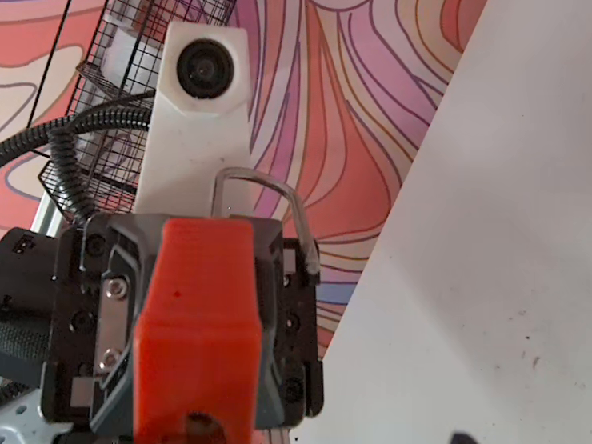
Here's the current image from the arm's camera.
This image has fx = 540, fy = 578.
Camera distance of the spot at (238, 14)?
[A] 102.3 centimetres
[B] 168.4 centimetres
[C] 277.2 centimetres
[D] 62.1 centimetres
[D] 62.1 centimetres
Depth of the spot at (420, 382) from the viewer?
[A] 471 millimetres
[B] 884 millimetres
[A] 471 millimetres
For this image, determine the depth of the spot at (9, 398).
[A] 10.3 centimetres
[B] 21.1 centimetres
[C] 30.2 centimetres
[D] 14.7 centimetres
[C] 30.2 centimetres
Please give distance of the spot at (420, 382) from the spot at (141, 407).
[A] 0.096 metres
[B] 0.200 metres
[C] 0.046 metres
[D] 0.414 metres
[D] 0.414 metres
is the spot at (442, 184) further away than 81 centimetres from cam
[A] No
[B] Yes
[A] No
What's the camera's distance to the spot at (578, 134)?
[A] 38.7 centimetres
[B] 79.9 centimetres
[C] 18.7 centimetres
[A] 38.7 centimetres
